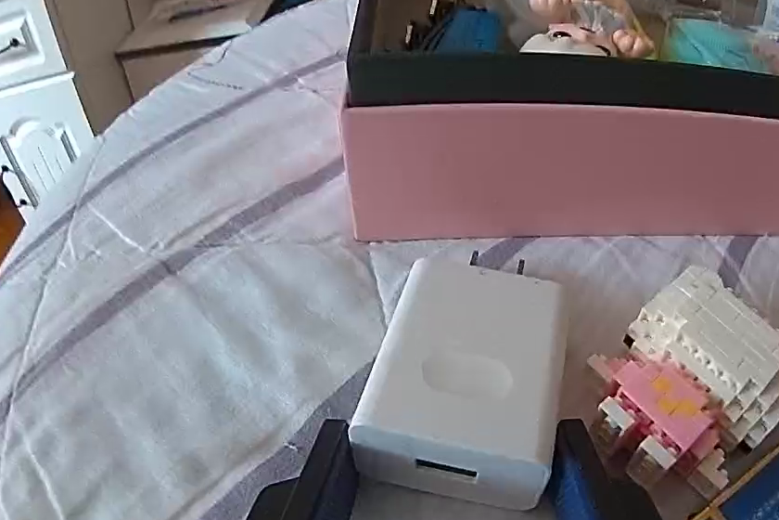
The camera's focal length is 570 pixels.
To drop the striped cloth at x=164, y=341 out of the shot soonest, which way should the camera pan, left or right?
Right
If this photo were cut into a left photo and a right photo, which one, right or left, would the striped cloth at x=164, y=341 mostly fit into?
Left
